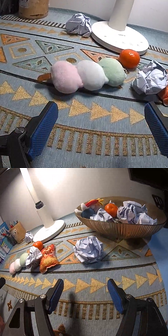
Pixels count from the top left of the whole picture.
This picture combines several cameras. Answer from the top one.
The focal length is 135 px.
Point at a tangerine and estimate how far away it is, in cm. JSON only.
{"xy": [129, 58], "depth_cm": 24.5}
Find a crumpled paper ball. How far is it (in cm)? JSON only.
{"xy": [151, 80], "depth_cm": 18.9}
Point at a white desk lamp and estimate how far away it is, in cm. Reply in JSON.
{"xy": [120, 35], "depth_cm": 33.5}
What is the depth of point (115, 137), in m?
0.146
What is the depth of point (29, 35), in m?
0.271
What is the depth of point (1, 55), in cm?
20.0
